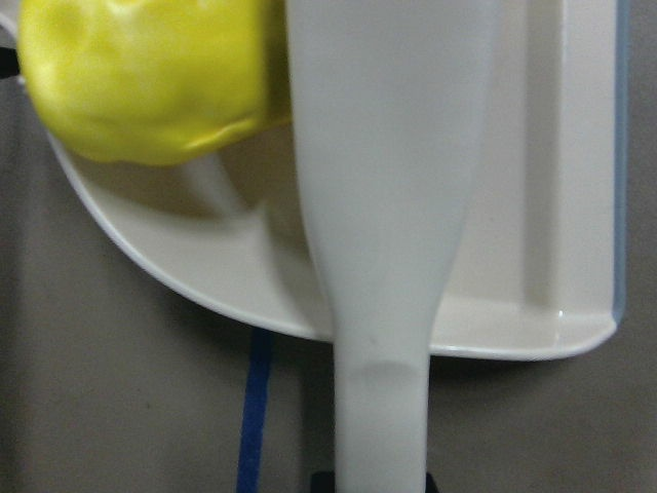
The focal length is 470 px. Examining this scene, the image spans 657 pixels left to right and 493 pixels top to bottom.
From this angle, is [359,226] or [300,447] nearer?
[359,226]

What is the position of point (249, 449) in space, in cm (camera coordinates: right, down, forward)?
(-3.3, 8.7, 20.1)

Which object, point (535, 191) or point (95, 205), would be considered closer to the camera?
point (95, 205)

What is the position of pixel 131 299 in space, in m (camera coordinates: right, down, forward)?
(-0.086, 0.024, 0.208)

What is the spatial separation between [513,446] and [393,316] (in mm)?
99

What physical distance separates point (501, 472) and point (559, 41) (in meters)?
0.161

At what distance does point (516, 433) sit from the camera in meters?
0.180

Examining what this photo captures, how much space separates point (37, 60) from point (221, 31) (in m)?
0.046

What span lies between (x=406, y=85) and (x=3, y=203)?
0.202m

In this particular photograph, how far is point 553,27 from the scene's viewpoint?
0.549 feet

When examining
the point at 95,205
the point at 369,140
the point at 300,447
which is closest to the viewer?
the point at 369,140

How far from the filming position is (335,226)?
0.388 feet

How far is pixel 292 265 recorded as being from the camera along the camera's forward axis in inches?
6.69

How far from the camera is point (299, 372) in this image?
0.636 feet

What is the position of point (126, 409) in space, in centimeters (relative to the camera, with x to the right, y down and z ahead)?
(-9.1, 7.4, 21.2)

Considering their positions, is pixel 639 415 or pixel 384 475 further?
pixel 639 415

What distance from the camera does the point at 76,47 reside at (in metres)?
0.115

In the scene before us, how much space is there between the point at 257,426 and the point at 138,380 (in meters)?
0.058

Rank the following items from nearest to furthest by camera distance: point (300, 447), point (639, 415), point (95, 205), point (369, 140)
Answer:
point (369, 140) < point (95, 205) < point (639, 415) < point (300, 447)

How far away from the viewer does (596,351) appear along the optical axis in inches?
6.77

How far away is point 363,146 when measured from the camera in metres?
0.112

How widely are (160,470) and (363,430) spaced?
0.423ft

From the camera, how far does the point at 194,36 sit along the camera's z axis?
0.381 feet
